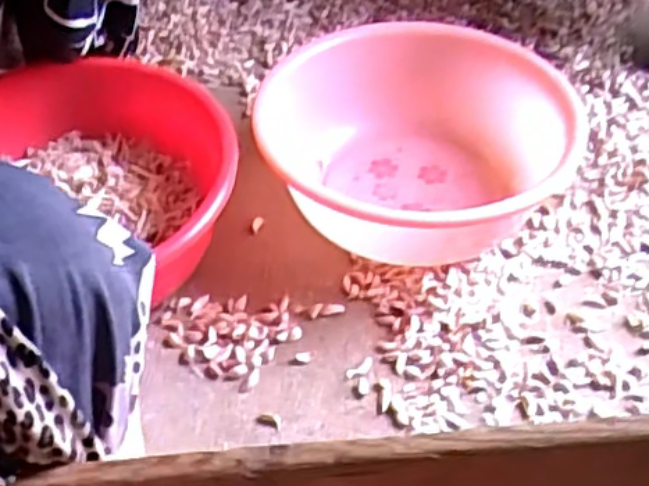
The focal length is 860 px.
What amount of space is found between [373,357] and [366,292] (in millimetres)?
88

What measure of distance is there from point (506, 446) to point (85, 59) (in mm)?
842

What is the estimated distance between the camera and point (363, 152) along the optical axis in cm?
106.5

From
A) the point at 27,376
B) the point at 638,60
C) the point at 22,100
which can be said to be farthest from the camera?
the point at 638,60

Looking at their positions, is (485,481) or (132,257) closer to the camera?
(485,481)

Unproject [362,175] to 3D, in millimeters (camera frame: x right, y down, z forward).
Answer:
(47, -84, 1062)

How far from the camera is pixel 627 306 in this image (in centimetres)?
90.7

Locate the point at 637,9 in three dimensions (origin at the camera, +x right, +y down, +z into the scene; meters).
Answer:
(0.481, -0.361, 1.302)

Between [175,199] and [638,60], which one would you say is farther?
[638,60]

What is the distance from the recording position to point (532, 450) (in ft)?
1.06

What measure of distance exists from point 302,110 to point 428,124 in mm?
168

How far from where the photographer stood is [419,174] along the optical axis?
1045mm

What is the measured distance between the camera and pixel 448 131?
1.08 m

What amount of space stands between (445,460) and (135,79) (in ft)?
2.64

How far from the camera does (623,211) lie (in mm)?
1000

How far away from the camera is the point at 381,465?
0.32m

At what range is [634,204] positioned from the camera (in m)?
1.00

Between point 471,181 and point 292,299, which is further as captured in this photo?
point 471,181

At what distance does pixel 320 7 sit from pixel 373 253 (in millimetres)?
544

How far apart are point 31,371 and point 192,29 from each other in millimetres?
1034

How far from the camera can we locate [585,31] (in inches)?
48.49

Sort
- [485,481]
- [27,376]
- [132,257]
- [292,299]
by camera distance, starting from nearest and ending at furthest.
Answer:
[27,376], [485,481], [132,257], [292,299]

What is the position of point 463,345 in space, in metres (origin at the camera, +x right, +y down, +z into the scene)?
(0.141, 0.103, 0.861)
